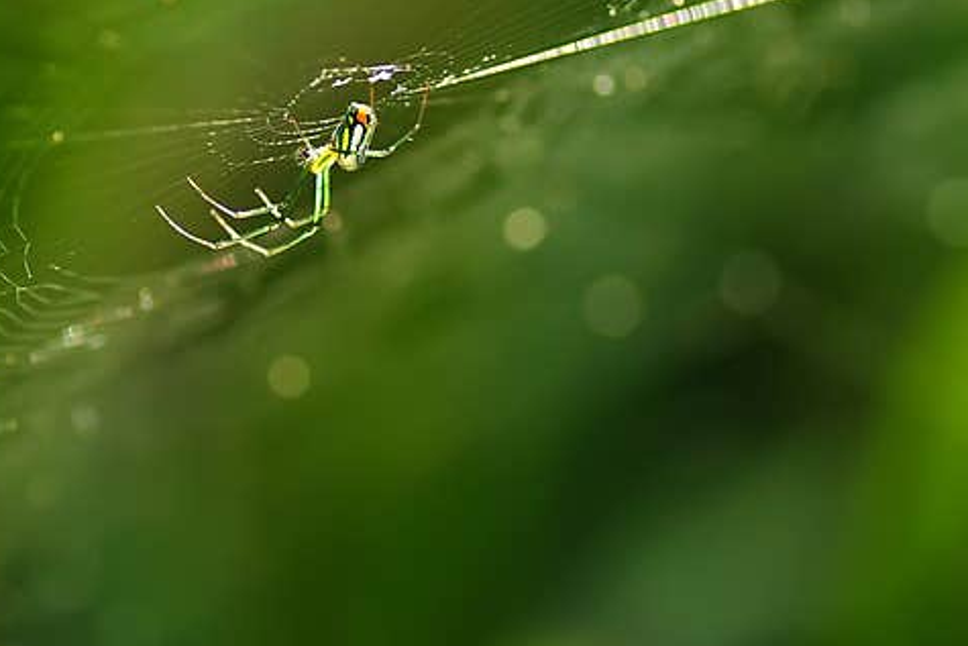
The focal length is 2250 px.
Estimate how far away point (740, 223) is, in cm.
18.7
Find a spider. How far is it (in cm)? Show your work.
Pixel: (312, 164)
Edges: (198, 245), (426, 100)
Size in pixels = √((426 − 198)² + (245 − 100)²) = 270 px
Real size ≈ 2.0 cm
Depth = focal length × real size / size in pixels = 2250 × 2.0 / 270 = 16.7 cm
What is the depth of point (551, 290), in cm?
18.2
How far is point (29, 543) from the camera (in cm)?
18.0
